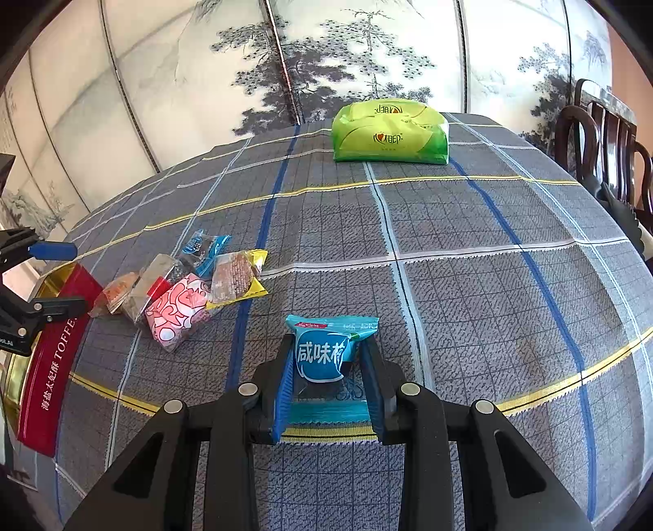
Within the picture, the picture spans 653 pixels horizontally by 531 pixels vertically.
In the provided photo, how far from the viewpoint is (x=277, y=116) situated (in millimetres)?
542

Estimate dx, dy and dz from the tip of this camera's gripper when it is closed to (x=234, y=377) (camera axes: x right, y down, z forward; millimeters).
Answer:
(-55, 22, 1)

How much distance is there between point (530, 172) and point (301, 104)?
0.53 meters

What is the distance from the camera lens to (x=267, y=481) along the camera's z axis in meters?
0.09

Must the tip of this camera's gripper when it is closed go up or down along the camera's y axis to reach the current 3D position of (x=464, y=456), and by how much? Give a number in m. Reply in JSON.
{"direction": "down", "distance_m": 0.020}

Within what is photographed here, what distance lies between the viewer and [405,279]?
0.15 metres

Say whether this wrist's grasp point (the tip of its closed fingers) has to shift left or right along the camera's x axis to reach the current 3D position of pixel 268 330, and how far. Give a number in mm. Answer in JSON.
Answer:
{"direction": "left", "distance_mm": 37}

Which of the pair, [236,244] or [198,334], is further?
[236,244]

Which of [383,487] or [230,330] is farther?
[230,330]

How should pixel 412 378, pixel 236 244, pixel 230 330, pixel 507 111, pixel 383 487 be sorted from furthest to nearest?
pixel 507 111 > pixel 236 244 > pixel 230 330 > pixel 412 378 > pixel 383 487

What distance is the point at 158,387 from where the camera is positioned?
0.426ft

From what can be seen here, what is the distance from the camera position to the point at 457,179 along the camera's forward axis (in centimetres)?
22.3

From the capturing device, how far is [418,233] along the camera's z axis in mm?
180

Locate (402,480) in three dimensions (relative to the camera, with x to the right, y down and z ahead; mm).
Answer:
(34, 92, 82)

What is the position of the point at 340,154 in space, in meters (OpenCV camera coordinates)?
(0.015, -0.144, 0.270)

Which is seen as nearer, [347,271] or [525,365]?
[525,365]

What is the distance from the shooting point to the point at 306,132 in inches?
15.62

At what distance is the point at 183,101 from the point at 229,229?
1.932ft

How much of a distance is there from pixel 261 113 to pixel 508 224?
618mm

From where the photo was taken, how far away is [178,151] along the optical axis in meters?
0.60

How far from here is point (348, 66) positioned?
0.45 meters

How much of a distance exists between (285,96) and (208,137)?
0.829 ft

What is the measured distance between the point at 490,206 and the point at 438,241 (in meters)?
0.08

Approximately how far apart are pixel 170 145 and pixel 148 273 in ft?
2.18

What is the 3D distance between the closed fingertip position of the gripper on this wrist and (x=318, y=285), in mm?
47

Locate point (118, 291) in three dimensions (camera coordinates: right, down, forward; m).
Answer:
(-0.178, 0.013, 0.159)

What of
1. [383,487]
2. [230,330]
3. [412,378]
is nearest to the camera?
[383,487]
